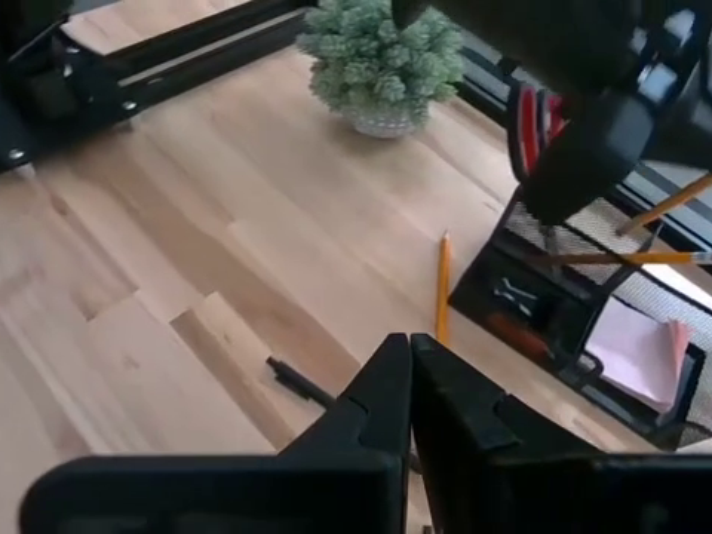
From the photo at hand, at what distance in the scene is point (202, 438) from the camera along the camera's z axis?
12.92 inches

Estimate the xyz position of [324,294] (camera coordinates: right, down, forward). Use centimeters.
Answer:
(-2.6, 2.3, 39.9)

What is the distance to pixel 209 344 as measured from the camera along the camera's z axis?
0.365m

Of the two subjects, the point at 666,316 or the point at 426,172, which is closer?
the point at 666,316

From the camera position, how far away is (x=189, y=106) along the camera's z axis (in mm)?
500

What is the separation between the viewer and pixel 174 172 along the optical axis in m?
0.450

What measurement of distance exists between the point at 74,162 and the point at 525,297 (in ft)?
1.364

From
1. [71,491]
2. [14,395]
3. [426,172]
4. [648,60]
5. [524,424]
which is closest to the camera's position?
[71,491]

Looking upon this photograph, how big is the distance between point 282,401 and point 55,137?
31.0 cm

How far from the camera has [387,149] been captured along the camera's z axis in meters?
0.501

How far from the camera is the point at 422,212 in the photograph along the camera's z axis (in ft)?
1.512

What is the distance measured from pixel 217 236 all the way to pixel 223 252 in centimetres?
1.8

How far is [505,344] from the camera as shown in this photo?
1.290ft

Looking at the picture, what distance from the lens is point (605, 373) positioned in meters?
0.377

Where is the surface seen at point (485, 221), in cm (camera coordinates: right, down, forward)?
(12.6, -4.4, 46.5)

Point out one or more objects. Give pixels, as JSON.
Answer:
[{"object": "orange pencil", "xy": [657, 255]}]

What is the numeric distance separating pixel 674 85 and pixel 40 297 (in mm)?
429

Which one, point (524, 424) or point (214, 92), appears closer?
point (524, 424)
